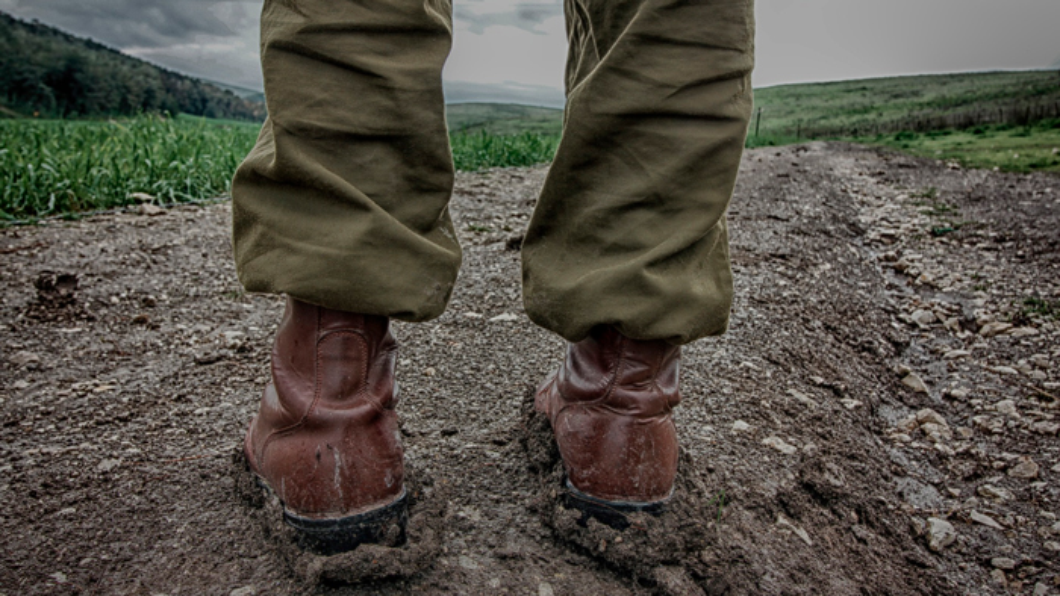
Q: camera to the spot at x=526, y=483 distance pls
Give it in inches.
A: 27.6
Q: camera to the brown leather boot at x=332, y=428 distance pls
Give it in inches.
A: 23.0
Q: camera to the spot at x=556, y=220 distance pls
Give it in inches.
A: 25.2
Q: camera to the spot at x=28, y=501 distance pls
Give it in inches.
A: 26.3
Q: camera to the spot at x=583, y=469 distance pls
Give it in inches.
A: 24.9
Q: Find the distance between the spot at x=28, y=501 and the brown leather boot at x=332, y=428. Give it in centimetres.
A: 27.6
